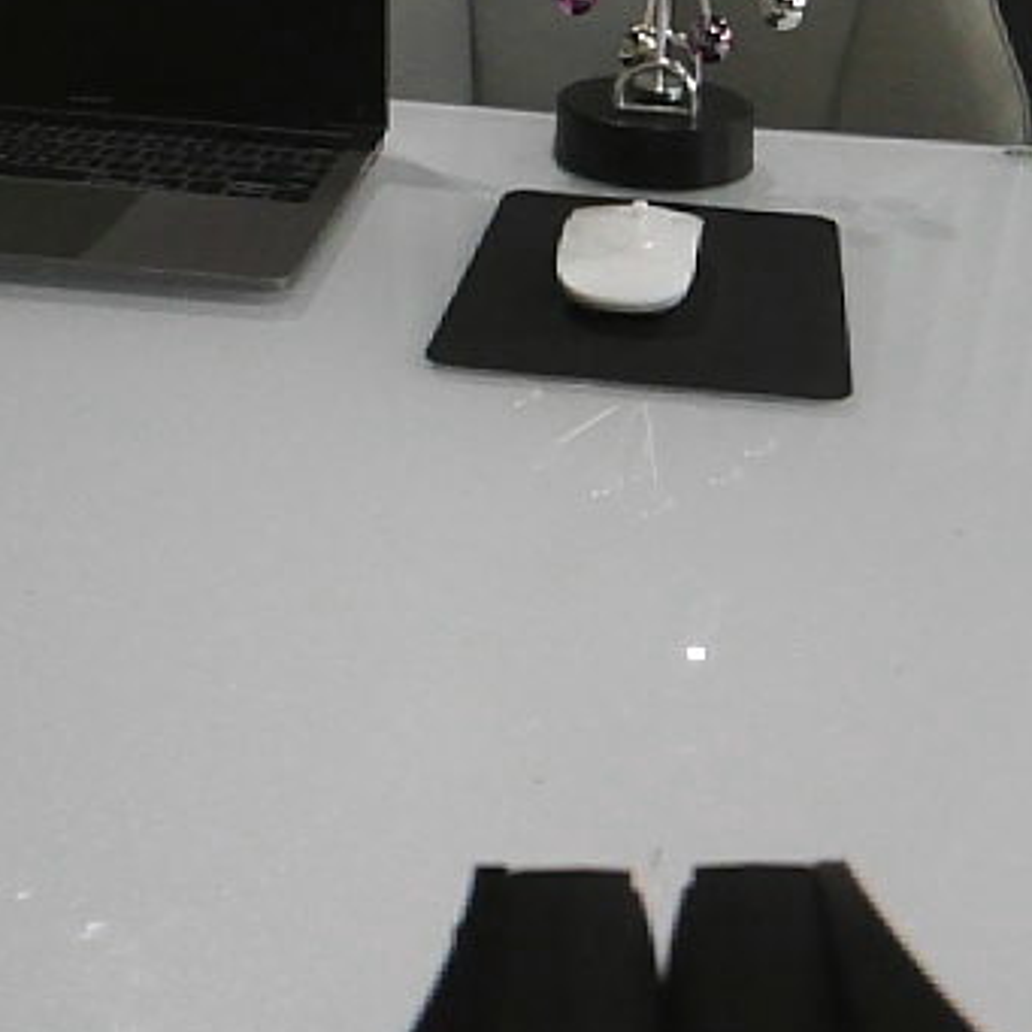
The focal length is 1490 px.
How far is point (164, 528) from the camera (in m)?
0.452
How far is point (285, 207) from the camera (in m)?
0.666
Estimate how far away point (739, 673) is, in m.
0.409
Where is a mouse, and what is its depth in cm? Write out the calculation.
Location: (624, 261)
Edge pixels: (558, 257), (697, 257)
Apparent span = 697 - 558 = 139 px
Physical span ≈ 5.7 cm
Depth = focal length × physical span / apparent span = 1490 × 5.7 / 139 = 61.1 cm
